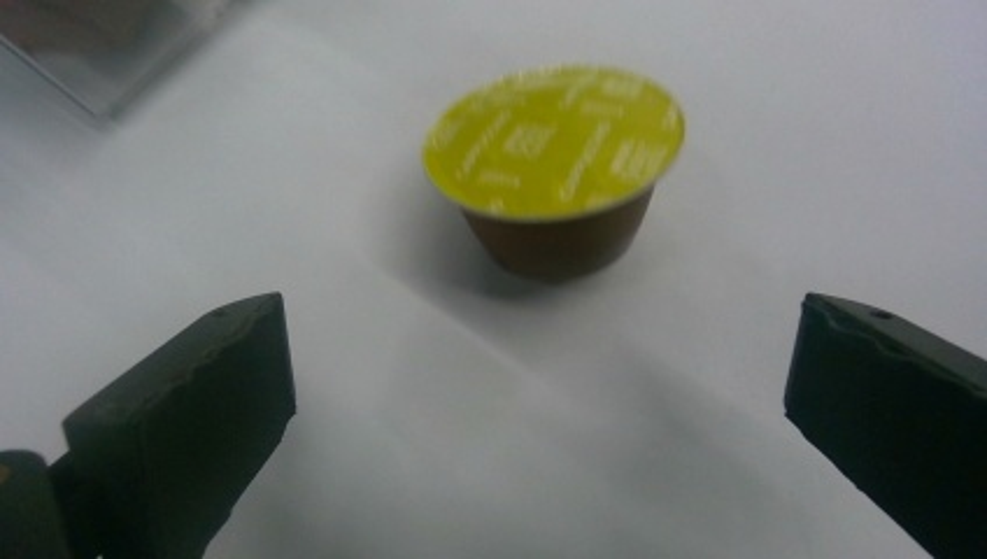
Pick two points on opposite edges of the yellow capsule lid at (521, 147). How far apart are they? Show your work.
Real span: about 5.1 cm
Edges: (425, 159), (683, 127)
Span in pixels = sqrt((683 - 425)^2 + (159 - 127)^2) = 260 px
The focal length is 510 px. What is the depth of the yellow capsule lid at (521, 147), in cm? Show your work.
Depth = focal length * real span / span in pixels = 510 * 5.1 / 260 = 10.0 cm
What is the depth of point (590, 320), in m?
0.127
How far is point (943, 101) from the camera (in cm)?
15.6
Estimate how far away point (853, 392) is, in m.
0.071
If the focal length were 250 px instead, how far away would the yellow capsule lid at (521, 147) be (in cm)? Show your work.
Depth = focal length * real span / span in pixels = 250 * 5.1 / 260 = 4.9 cm
